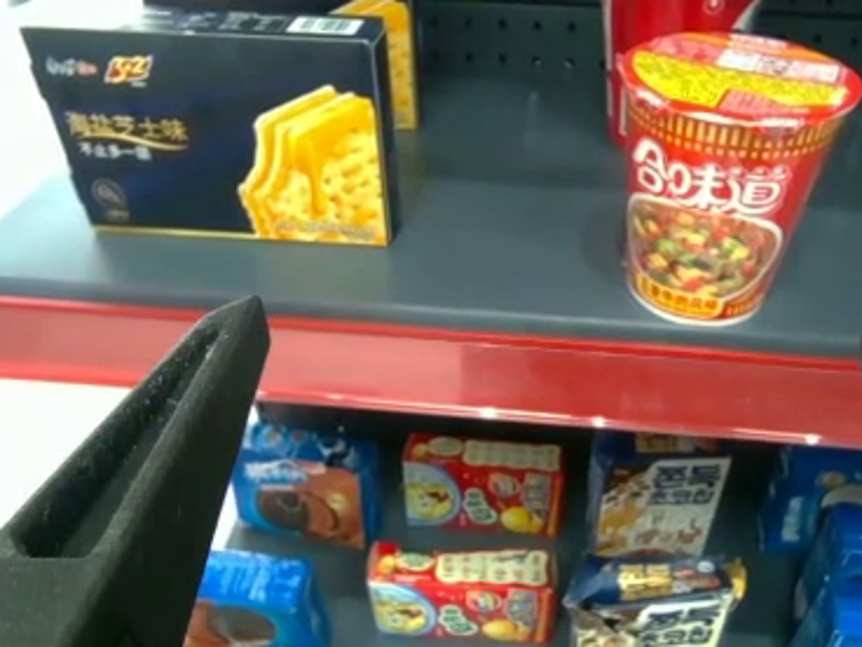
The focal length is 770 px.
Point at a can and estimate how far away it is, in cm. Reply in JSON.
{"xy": [741, 101], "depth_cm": 27.8}
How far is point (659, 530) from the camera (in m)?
0.647
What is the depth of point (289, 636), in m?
0.584
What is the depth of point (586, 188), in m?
0.429
